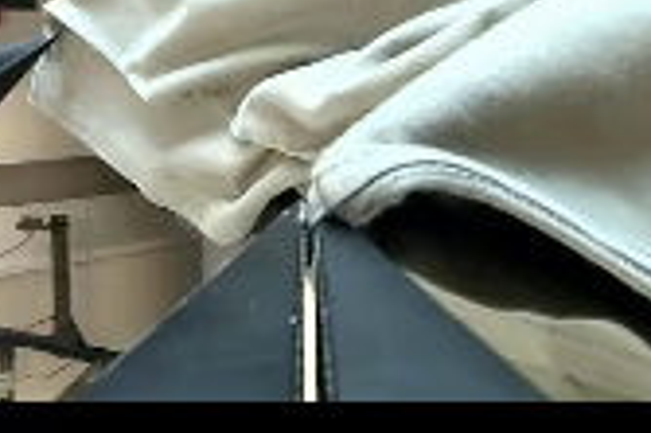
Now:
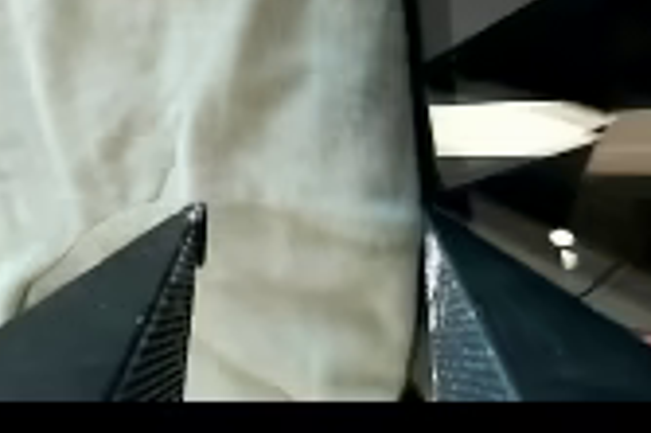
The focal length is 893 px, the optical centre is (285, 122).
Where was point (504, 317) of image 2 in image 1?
on the gripper
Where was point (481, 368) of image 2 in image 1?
on the gripper
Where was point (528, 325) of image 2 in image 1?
on the gripper
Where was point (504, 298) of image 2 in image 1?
on the gripper
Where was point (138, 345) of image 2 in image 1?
on the gripper
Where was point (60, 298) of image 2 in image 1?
on the gripper
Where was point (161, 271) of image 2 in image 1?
on the gripper
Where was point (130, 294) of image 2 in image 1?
on the gripper
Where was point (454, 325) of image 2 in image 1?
on the gripper
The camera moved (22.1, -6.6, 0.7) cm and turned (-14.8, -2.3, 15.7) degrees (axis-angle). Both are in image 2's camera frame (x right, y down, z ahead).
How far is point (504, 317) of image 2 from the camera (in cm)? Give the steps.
Match in image 1: it moves with the camera, so can't triangulate
Depth by eye ≈ 12.0 cm
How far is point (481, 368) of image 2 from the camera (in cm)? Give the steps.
Match in image 1: it moves with the camera, so can't triangulate
Depth by eye ≈ 12.8 cm
